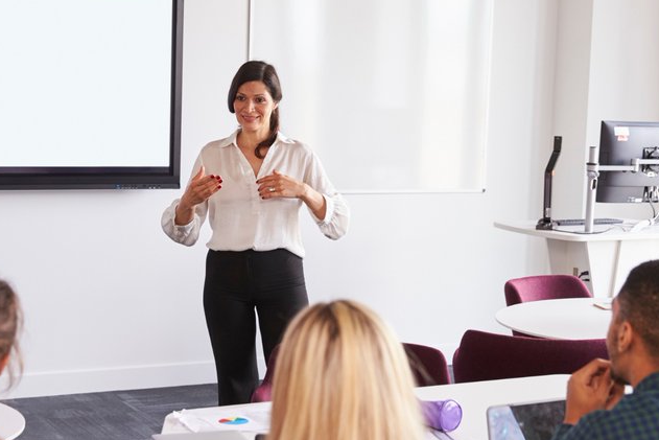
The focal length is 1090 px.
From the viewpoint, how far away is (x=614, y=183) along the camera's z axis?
220 inches

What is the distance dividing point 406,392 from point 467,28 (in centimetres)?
521

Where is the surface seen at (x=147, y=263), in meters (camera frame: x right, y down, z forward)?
(-0.99, 0.24, 5.94)

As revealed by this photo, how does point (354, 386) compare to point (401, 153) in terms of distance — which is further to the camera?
point (401, 153)

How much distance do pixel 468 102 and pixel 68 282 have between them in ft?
8.54

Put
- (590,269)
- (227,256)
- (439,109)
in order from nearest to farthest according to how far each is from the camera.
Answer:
(227,256)
(590,269)
(439,109)

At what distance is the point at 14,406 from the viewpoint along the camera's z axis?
18.1 ft

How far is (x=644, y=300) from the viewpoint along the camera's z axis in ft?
6.69

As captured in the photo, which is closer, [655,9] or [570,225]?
[570,225]

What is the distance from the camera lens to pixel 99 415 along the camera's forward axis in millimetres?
5444

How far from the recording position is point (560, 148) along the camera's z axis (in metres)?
6.21

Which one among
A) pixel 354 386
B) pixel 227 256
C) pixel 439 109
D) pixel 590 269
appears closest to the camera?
pixel 354 386

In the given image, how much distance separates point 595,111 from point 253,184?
3.07 m

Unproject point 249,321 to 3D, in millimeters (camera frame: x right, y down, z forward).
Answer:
(-323, 407, 4371)

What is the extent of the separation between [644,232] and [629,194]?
0.74ft

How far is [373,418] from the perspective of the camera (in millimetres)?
1541

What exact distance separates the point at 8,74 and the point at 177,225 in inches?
67.1

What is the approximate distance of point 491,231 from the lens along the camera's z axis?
22.3 feet

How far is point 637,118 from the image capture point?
6904 mm

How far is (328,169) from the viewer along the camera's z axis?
629cm

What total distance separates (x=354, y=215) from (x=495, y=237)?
1.00m

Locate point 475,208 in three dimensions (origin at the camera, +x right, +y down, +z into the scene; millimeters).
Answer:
(900, -70, 6744)

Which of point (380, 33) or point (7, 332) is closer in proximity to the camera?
point (7, 332)
